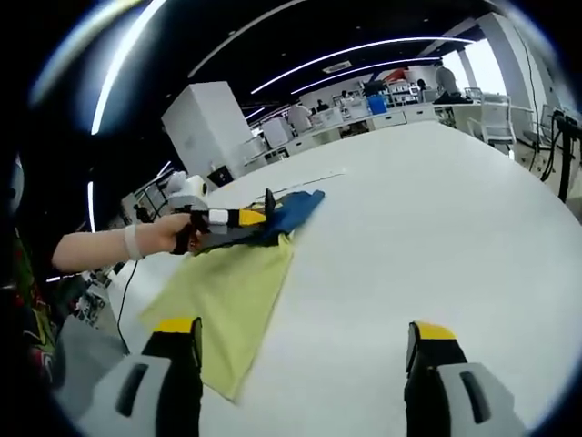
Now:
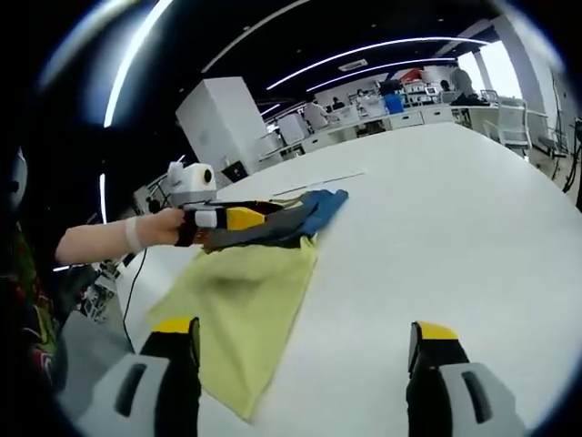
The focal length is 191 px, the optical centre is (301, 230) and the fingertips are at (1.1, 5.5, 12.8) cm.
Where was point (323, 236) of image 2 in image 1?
[299, 233]
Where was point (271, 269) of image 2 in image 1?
[252, 267]
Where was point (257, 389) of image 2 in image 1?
[240, 372]
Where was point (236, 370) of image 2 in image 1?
[224, 359]
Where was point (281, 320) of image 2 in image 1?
[260, 310]
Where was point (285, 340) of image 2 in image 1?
[265, 327]
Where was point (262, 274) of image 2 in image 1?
[244, 272]
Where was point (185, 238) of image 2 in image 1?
[182, 243]
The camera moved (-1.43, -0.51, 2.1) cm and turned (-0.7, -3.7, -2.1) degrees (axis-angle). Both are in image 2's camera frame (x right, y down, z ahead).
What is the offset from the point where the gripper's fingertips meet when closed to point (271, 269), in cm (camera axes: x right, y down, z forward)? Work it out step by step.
Match in image 1: (252, 267)
Lens distortion: small
Corrected for the turn = (252, 267) rotated by (0.7, 3.7, 2.1) degrees = (264, 263)
Disparity in x = 264 - 271 = -7 px, too small to triangulate
Estimated depth ≈ 25.4 cm
Right of the camera ≈ -4.1 cm
Down from the camera ≈ 5.4 cm
From the fingertips = (right, down, depth) - fingertips = (-4.1, 5.4, 25.4) - (1.1, 5.5, 12.8) = (-5.2, -0.1, 12.6) cm
Between the fingers? no
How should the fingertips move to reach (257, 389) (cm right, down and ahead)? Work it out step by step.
Match in image 1: (240, 372)
Lens distortion: too large to triangulate
Estimated depth ≈ 11.4 cm
Right of the camera ≈ -3.7 cm
Down from the camera ≈ 13.0 cm
From the fingertips = (right, down, depth) - fingertips = (-3.7, 13.0, 11.4) - (1.1, 5.5, 12.8) = (-4.8, 7.5, -1.4) cm
Between the fingers? no
